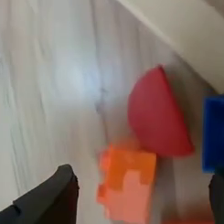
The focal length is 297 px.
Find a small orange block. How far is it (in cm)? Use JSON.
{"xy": [126, 189], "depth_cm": 12.3}
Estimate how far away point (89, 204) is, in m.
0.161
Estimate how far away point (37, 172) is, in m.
0.162
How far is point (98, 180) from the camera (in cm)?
15.8
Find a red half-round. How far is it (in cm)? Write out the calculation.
Location: (157, 113)
Endpoints: (138, 79), (173, 156)
Apparent size = √((173 - 138)² + (156 - 79)²) = 85 px
Physical size ≈ 3.4 cm
Distance = focal length × physical size / apparent size = 297 × 3.4 / 85 = 11.9 cm
